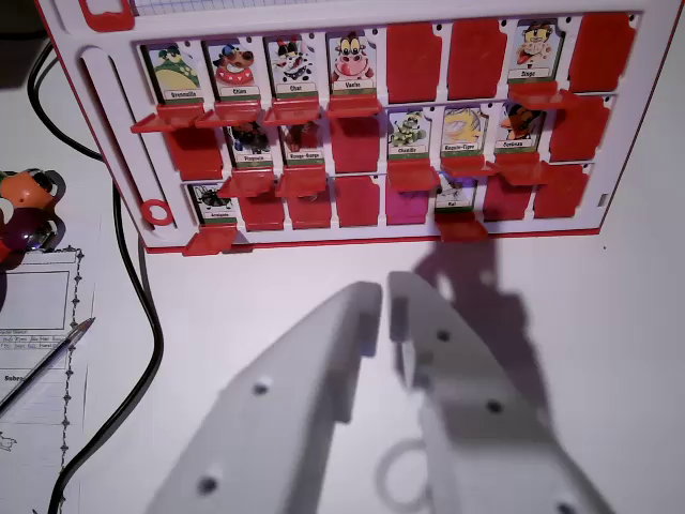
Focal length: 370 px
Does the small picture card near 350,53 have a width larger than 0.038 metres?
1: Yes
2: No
2
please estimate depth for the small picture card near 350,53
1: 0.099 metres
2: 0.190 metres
2
